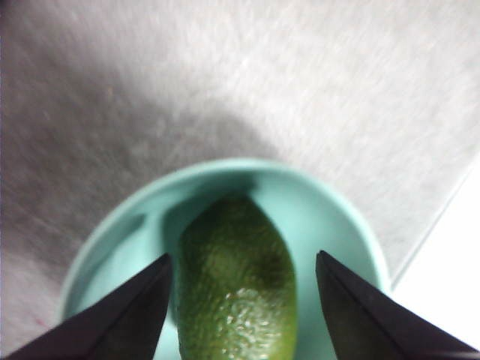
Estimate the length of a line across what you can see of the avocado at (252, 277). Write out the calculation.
Real size ≈ 4.5 cm
Edges: (179, 277), (295, 277)
Size in the image = 295 − 179 = 116 px
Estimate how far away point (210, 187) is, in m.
0.149
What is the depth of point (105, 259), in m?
0.135
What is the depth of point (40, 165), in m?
0.156
